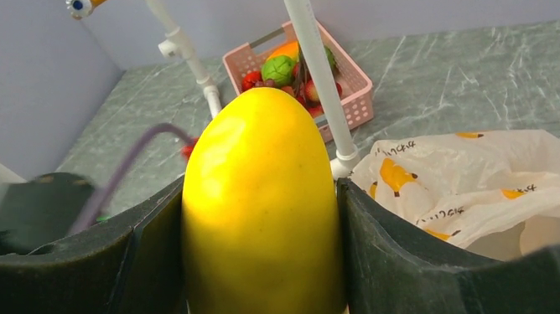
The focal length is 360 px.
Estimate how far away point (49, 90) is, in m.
0.891
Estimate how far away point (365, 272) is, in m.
0.094
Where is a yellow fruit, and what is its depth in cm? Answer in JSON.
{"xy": [262, 253], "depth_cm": 9.8}
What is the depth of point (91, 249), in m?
0.071
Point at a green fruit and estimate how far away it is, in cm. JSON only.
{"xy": [277, 69], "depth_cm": 69.4}
